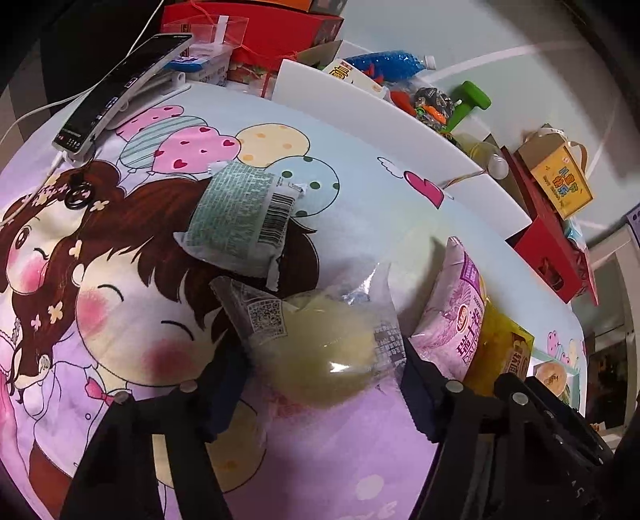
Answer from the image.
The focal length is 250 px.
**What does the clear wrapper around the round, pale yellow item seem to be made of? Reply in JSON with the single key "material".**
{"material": "plastic"}

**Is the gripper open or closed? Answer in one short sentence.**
The gripper is open.

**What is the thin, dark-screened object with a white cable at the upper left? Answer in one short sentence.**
It looks like a smartphone.

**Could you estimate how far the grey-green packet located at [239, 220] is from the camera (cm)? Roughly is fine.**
12 cm.

